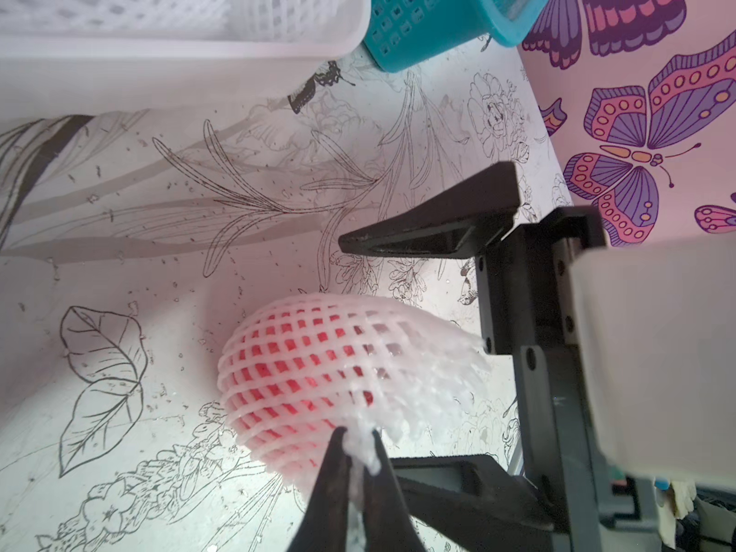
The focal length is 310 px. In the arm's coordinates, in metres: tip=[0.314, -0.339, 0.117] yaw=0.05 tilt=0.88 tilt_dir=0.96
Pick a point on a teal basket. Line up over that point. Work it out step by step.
Teal basket: at (414, 29)
Where the gripper would land: (327, 430)
Gap right in the picture ≈ 0.080 m
Gap up in the picture ≈ 0.226 m
Picture right, in the arm's axes = (cos(yaw), sin(yaw)) = (cos(0.05), sin(0.05)) = (0.999, 0.050)
Picture up, in the arm's axes = (-sin(yaw), cos(yaw)) = (-0.050, 0.999)
Move = gap right * picture right + gap up * picture up = 0.080 * (0.999, 0.050) + 0.226 * (-0.050, 0.999) = (0.069, 0.230) m
Goal = tip + move = (0.314, -0.339) + (0.069, 0.230) = (0.383, -0.109) m
Length of the move = sqrt(0.069^2 + 0.230^2) = 0.240 m
Lined up before moving (within 0.02 m)? 0.240 >= 0.02, so no
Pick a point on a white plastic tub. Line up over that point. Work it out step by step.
White plastic tub: at (0, 77)
Where the gripper would land: (327, 430)
Gap right in the picture ≈ -0.102 m
Gap up in the picture ≈ 0.108 m
Picture right, in the arm's axes = (cos(yaw), sin(yaw)) = (cos(0.05), sin(0.05)) = (0.999, 0.050)
Picture up, in the arm's axes = (-sin(yaw), cos(yaw)) = (-0.050, 0.999)
Move = gap right * picture right + gap up * picture up = -0.102 * (0.999, 0.050) + 0.108 * (-0.050, 0.999) = (-0.107, 0.103) m
Goal = tip + move = (0.314, -0.339) + (-0.107, 0.103) = (0.207, -0.236) m
Length of the move = sqrt((-0.107)^2 + 0.103^2) = 0.149 m
Lined up before moving (within 0.02 m)? 0.149 >= 0.02, so no
